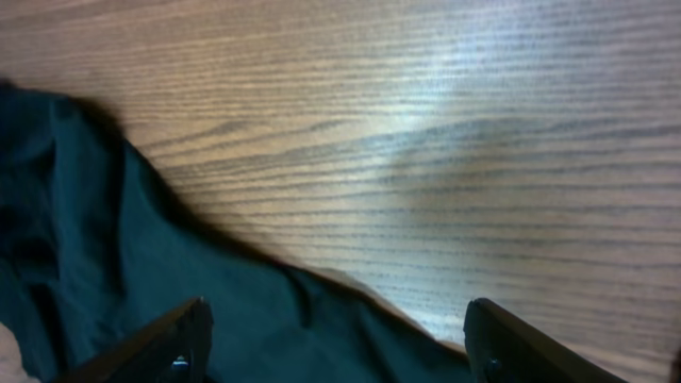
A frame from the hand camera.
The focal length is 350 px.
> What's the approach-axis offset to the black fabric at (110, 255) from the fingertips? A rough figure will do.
Close to 0.17 m.
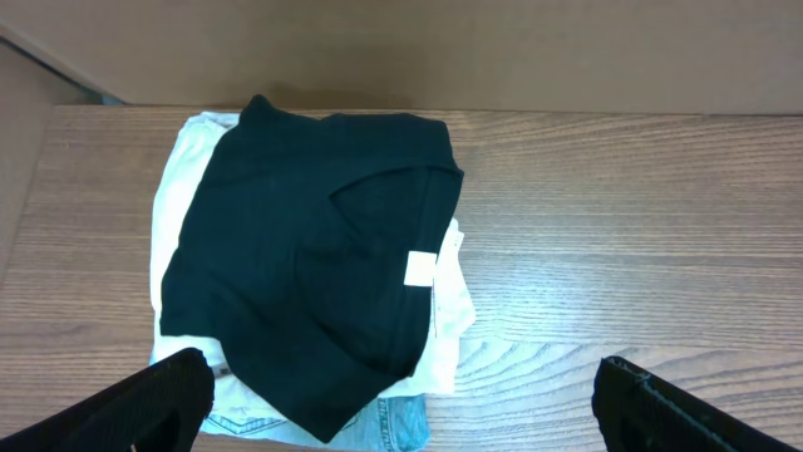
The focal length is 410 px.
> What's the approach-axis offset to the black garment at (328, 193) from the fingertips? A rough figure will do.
Close to 0.23 m.
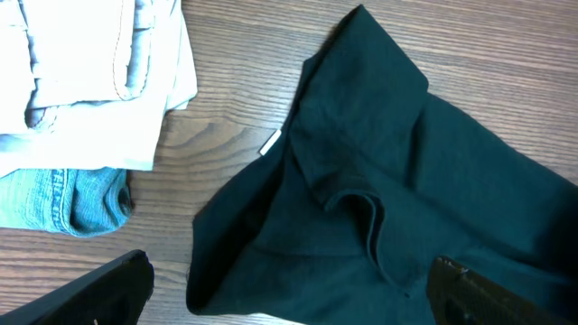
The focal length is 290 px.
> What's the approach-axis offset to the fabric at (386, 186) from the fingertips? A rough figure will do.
Close to 0.16 m.
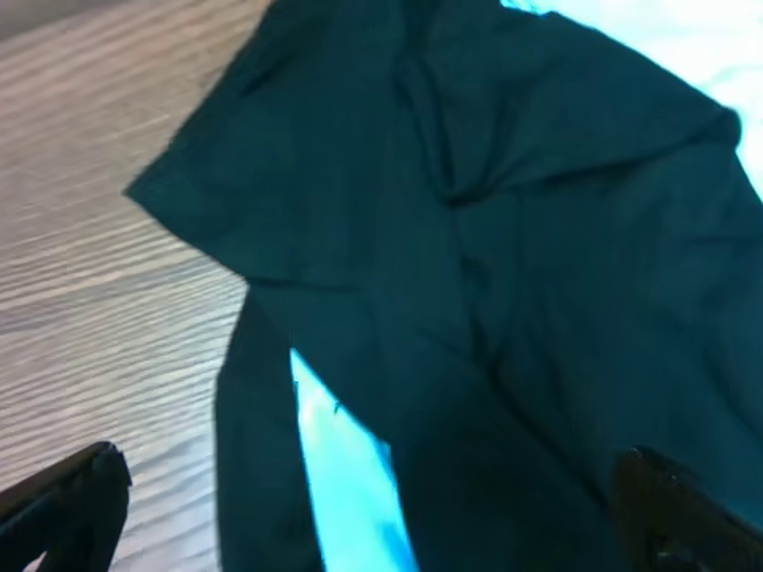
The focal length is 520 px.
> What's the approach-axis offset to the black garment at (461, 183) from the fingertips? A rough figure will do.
Close to 0.15 m.
